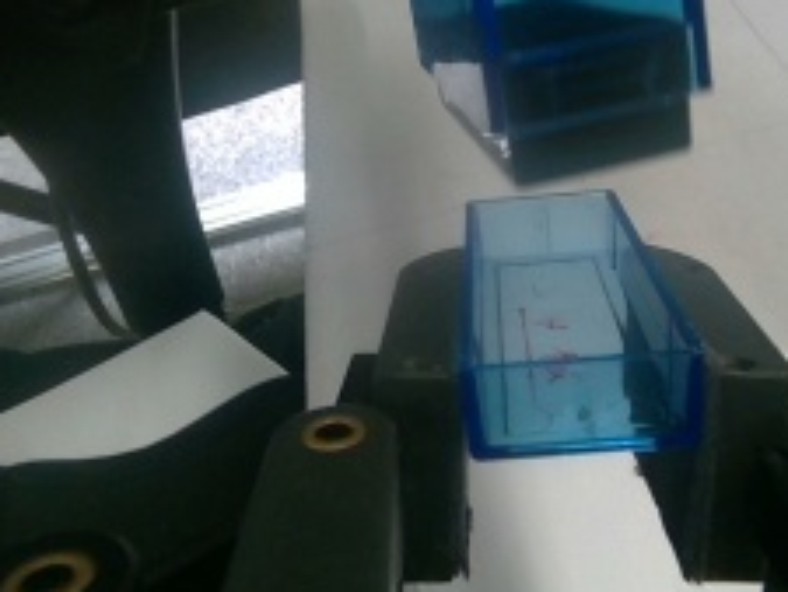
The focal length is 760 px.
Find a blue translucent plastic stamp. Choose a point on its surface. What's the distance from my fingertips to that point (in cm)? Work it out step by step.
Where the fingertips would meet: at (542, 313), depth ~ 11.2 cm
Blue translucent plastic stamp: at (583, 352), depth ~ 8.3 cm
Forward = object depth - fingertip depth = 8.3 - 11.2 = -2.9 cm
Right of the fingertips ~ 0.2 cm
Down from the fingertips ~ 0.3 cm
Straight-line distance = sqrt(forward**2 + right**2 + down**2) = sqrt((-2.9)**2 + 0.2**2 + 0.3**2) = 2.9 cm
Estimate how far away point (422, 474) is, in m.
0.078
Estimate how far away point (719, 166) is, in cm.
27.1
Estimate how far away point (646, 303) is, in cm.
8.9
